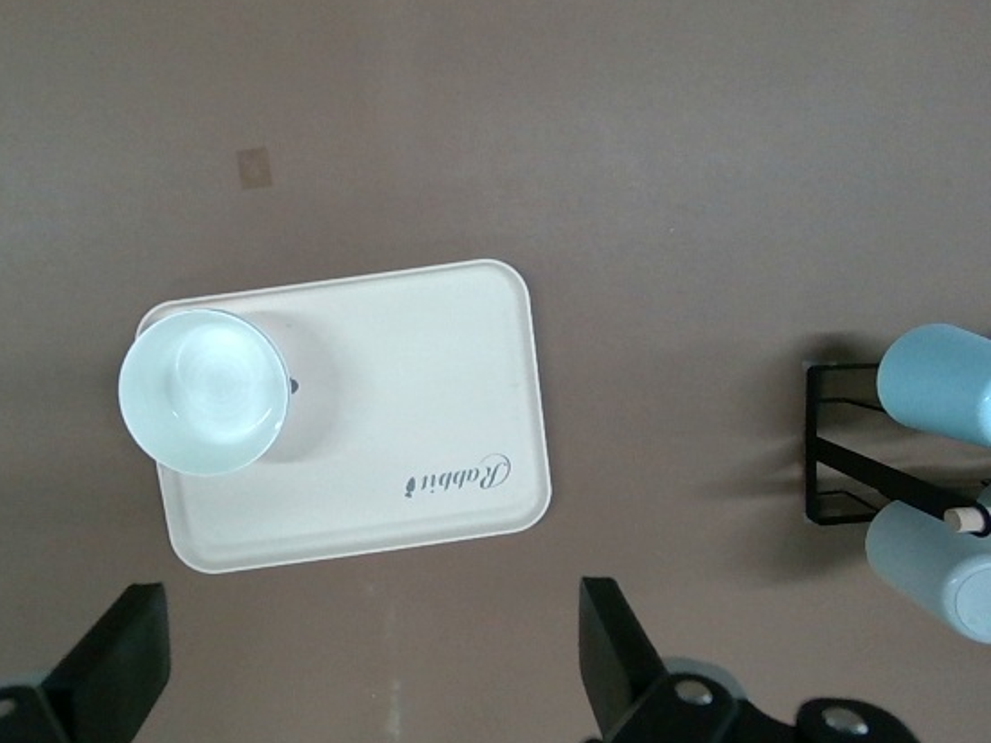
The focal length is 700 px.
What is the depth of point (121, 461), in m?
0.555
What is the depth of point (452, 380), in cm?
55.4
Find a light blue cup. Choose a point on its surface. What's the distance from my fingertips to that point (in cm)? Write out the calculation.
Where the fingertips would meet: at (377, 593), depth ≈ 16.4 cm
Light blue cup: at (937, 367), depth ≈ 43.6 cm
Forward = object depth − fingertip depth = 43.6 − 16.4 = 27.2 cm
Right of the fingertips ≈ 33.7 cm
Down from the fingertips ≈ -3.8 cm
Total distance = √(forward² + right² + down²) = √(27.2² + 33.7² + (-3.8)²) = 43.5 cm
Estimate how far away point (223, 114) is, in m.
0.530
